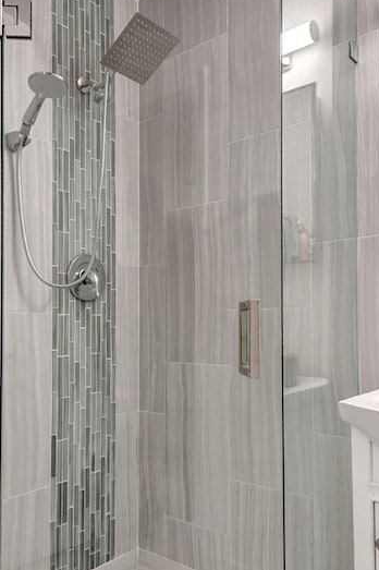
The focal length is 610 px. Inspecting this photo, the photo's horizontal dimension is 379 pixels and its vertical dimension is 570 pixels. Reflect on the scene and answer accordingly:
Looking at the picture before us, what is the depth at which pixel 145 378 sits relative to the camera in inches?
63.2

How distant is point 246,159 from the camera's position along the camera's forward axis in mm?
1522

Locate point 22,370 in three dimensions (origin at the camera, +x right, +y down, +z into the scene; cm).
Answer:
(-42, 21, 152)

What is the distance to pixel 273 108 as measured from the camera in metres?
1.50

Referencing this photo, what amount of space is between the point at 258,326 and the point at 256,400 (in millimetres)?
187

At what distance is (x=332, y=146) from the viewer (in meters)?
1.72

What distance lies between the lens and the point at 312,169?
5.27 ft

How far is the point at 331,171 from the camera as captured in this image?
67.2 inches

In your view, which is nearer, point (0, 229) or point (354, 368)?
point (0, 229)

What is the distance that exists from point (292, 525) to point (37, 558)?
63 cm

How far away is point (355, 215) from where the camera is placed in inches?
72.5

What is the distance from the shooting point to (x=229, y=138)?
154 centimetres

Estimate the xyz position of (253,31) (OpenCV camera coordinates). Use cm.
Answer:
(16, -64, 153)

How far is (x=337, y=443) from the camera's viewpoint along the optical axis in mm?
1739

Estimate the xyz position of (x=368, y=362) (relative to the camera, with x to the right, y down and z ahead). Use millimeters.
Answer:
(541, 233, 1810)

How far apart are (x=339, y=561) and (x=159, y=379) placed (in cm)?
74

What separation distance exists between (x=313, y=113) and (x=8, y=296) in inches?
36.3

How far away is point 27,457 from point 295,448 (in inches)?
26.5

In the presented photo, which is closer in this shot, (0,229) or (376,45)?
(0,229)

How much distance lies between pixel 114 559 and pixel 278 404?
61cm
